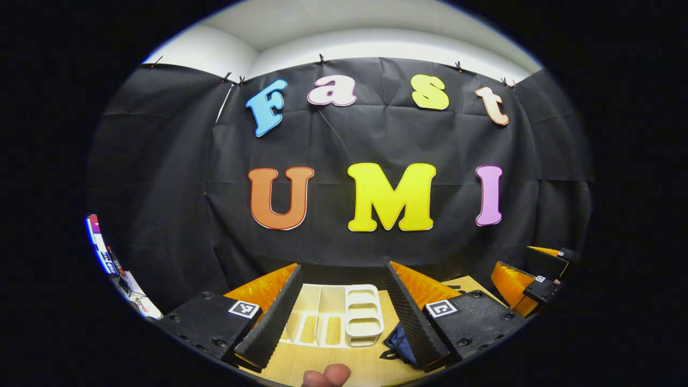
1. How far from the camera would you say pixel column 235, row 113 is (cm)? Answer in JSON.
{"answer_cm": 63.1}
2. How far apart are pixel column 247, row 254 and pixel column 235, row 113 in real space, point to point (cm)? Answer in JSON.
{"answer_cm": 78.5}
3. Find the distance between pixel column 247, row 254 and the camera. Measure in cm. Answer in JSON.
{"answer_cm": 67.0}
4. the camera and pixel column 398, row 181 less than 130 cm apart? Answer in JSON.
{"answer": true}
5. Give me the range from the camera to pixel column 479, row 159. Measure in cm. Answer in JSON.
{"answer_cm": 53.2}
